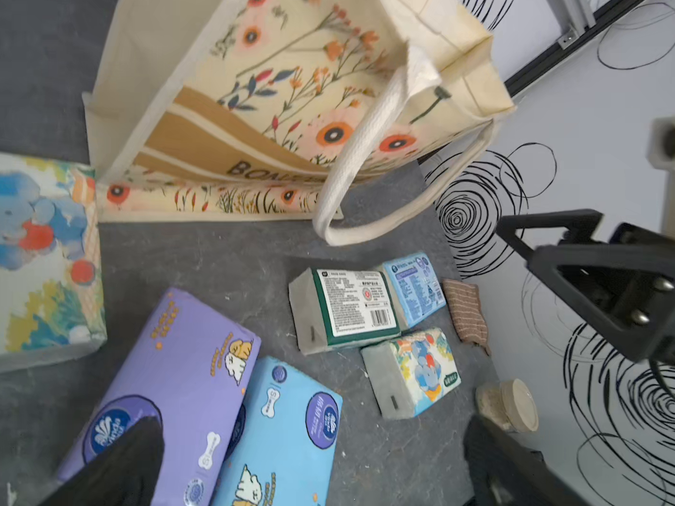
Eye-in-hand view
* **gap fingertips the canvas bag located at [262, 99]:** 21.8 centimeters.
* **gap fingertips the handle located at [416, 76]:** 19.2 centimeters.
* **gap fingertips the purple plastic-wrapped tissue pack located at [185, 372]:** 18.9 centimeters.
* **gap fingertips the light blue tissue pack located at [409, 274]:** 44.2 centimeters.
